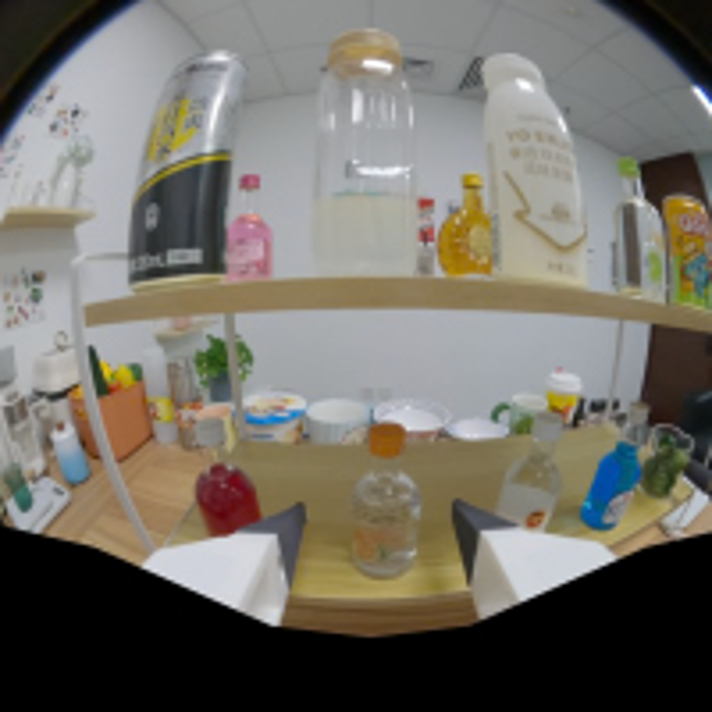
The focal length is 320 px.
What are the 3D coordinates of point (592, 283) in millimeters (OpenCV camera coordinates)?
(1827, -576, 1846)

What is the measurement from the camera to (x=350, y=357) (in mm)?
2034

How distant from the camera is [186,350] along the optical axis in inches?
56.95

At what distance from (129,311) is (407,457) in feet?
0.892

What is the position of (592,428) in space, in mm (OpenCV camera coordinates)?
(311, 97, 314)

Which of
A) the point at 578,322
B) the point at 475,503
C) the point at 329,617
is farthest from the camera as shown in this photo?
the point at 578,322

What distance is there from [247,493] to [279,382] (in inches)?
78.26

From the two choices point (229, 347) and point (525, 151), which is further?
point (229, 347)

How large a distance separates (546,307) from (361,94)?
11.6cm

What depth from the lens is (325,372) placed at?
2.061 metres

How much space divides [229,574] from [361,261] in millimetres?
115

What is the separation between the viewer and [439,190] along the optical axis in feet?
5.823

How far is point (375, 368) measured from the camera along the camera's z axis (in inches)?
80.52

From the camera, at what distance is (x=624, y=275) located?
0.127 metres

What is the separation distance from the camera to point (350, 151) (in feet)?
0.338

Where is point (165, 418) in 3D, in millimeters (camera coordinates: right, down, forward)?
(-424, 137, 588)

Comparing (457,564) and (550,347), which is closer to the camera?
(457,564)

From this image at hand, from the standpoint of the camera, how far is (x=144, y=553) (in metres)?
0.284

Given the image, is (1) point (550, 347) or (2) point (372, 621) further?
(1) point (550, 347)

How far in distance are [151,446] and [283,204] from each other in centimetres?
173.1

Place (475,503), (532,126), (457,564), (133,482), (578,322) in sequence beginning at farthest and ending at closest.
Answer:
(578,322) → (133,482) → (475,503) → (457,564) → (532,126)

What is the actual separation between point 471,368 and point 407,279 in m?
2.079

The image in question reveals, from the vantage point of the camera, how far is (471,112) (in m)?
1.615
